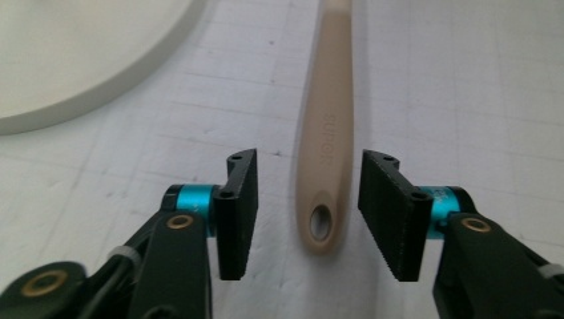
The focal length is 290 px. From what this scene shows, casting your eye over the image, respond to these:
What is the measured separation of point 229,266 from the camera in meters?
0.076

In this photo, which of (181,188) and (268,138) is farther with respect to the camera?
(268,138)

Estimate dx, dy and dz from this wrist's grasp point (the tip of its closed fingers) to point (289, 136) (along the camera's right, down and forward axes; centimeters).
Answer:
(-0.6, -1.9, 3.1)

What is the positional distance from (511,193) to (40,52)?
0.248m

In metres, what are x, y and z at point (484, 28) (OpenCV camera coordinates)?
(0.119, -0.077, 0.169)

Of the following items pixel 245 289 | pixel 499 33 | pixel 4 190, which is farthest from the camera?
pixel 499 33

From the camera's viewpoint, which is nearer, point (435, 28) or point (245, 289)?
point (245, 289)

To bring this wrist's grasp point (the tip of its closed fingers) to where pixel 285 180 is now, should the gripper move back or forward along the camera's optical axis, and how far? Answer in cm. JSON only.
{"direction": "forward", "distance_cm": 2.2}

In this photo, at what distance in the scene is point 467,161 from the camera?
13.6 cm

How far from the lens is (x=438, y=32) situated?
0.169 meters

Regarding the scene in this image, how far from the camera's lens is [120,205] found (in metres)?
0.133

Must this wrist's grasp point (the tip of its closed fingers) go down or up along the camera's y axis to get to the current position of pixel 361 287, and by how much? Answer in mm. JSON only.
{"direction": "down", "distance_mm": 45}

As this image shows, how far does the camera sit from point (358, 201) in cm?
12.0

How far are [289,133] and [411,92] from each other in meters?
0.069

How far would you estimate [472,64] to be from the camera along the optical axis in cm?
15.9

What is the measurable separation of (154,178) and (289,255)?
73mm

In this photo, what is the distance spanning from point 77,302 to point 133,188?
9.3 cm

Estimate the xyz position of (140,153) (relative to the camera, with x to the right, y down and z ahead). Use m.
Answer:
(-0.071, -0.003, 0.143)

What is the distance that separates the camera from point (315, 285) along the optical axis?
118 millimetres

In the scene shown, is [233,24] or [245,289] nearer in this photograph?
[245,289]

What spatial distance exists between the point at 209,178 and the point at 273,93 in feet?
0.185

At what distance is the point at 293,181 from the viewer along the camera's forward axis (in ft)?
0.444

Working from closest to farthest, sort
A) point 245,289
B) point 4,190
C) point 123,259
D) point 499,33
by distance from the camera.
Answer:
point 123,259 → point 245,289 → point 4,190 → point 499,33

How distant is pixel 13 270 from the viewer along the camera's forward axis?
12.3 centimetres

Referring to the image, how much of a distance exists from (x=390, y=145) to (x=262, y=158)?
2.46 inches

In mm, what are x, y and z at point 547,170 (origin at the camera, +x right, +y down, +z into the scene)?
(123, 5, 133)

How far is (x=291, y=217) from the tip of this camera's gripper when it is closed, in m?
0.024
